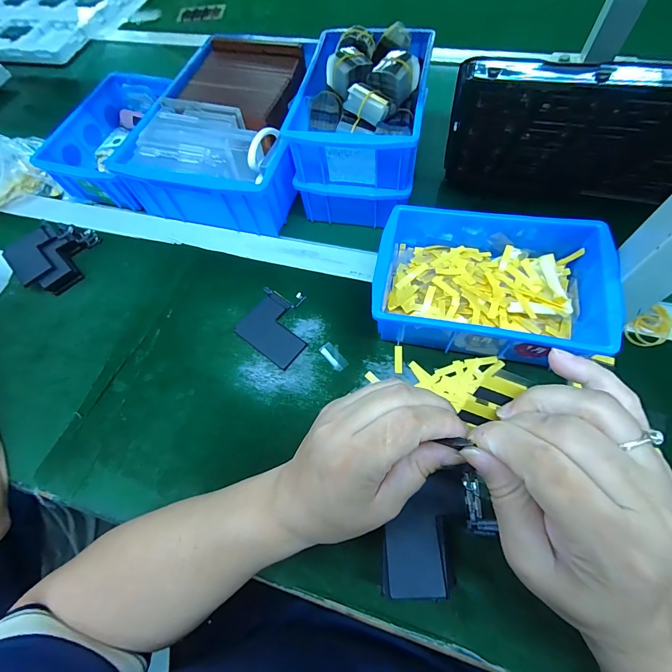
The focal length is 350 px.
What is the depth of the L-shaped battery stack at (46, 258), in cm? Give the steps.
Edge pixels: (19, 281), (94, 231)
Actual size ≈ 11.2 cm
Size in pixels = √((94 − 19)² + (281 − 231)²) = 90 px
Depth = focal length × actual size / size in pixels = 350 × 11.2 / 90 = 43.6 cm
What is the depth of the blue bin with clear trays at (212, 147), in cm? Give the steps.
Edge pixels: (106, 164), (293, 162)
Actual size ≈ 25.4 cm
Size in pixels = √((293 − 106)² + (164 − 162)²) = 187 px
Depth = focal length × actual size / size in pixels = 350 × 25.4 / 187 = 47.5 cm
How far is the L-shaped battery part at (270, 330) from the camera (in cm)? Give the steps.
Edge pixels: (252, 308), (304, 349)
Actual size ≈ 7.2 cm
Size in pixels = √((304 − 252)² + (349 − 308)²) = 66 px
Depth = focal length × actual size / size in pixels = 350 × 7.2 / 66 = 38.2 cm
